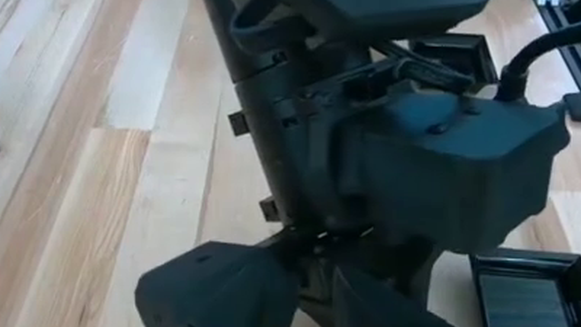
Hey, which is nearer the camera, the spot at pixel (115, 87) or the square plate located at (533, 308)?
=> square plate located at (533, 308)
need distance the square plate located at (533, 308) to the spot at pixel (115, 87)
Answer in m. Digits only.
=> 0.315
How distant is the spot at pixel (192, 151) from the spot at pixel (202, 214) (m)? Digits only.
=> 0.053
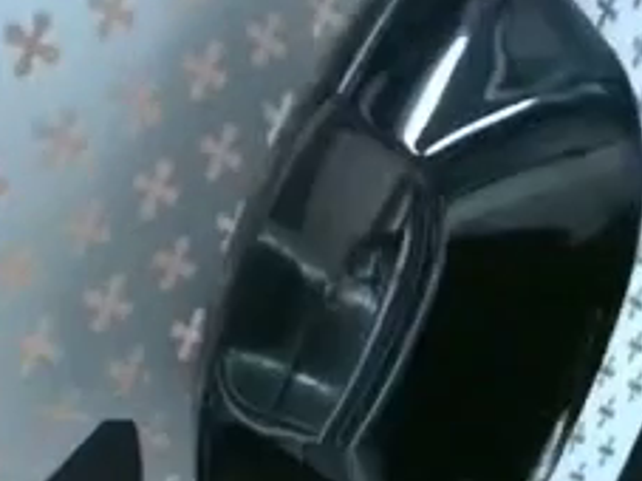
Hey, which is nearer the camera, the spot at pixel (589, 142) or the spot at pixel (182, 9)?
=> spot at pixel (182, 9)
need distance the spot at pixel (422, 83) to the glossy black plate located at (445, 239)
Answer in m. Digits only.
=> 0.022
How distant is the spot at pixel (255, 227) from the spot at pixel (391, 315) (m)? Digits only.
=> 0.024
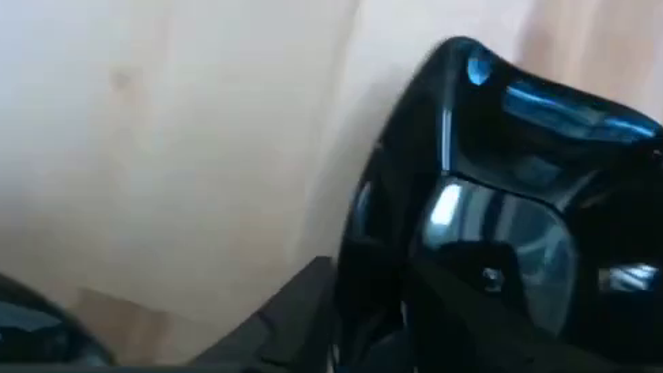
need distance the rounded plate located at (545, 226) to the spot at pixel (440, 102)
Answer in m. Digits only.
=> 0.035
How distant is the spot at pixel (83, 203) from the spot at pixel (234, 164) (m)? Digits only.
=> 0.038
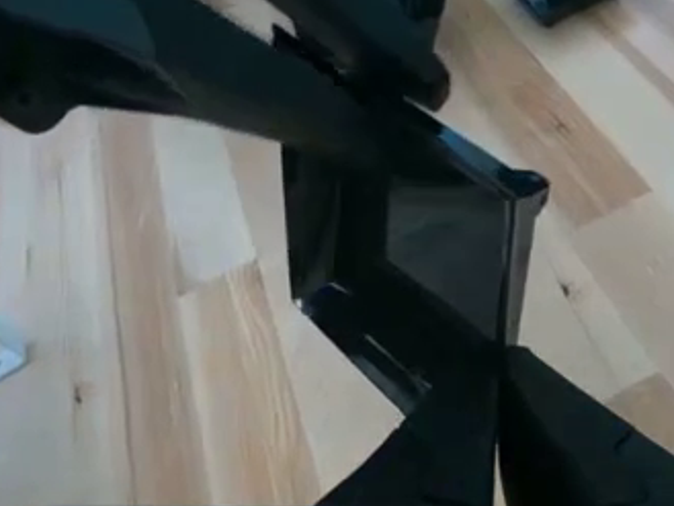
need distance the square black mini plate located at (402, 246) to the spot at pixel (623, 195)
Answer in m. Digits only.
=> 0.202
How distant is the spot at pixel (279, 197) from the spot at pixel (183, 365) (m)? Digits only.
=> 0.100
